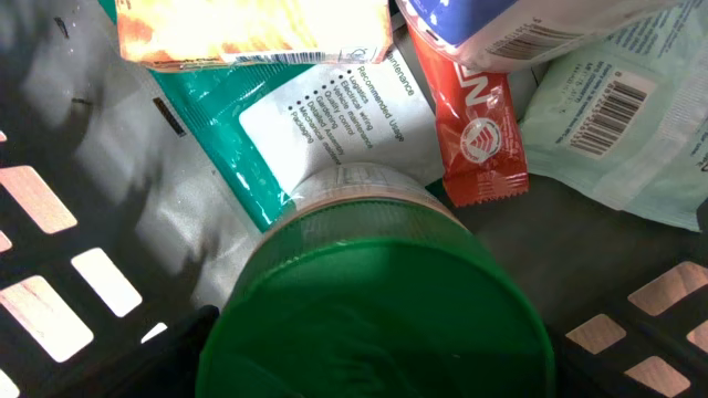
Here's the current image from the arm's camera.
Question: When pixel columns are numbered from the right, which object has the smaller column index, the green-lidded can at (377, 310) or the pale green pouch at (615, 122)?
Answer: the pale green pouch

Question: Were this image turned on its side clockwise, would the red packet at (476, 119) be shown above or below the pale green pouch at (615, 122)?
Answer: above

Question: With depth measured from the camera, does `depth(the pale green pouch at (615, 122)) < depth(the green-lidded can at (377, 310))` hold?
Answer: no

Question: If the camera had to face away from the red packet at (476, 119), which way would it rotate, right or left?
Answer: left

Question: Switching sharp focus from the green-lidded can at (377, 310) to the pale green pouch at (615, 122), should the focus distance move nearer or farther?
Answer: farther

